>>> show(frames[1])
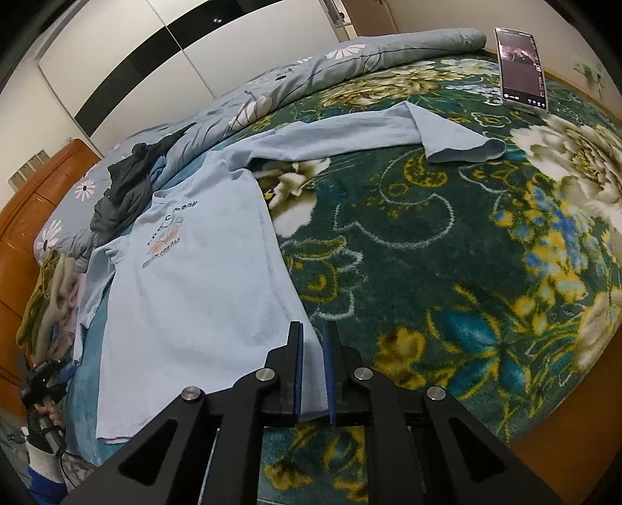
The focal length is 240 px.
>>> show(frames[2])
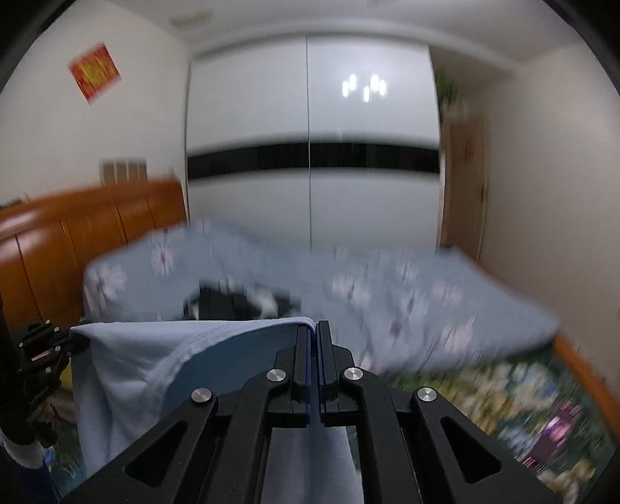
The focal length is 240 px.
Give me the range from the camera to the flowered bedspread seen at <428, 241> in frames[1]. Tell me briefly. 14.7 cm or so.
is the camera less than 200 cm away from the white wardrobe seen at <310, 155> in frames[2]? Yep.
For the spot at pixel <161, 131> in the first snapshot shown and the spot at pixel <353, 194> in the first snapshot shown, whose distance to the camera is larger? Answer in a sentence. The spot at pixel <161, 131> in the first snapshot shown is further away.
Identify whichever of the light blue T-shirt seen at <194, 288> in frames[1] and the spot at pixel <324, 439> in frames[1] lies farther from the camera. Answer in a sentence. The light blue T-shirt seen at <194, 288> in frames[1] is further away.
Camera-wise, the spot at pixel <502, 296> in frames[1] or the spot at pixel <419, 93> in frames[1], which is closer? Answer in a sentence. The spot at pixel <502, 296> in frames[1] is nearer the lens.
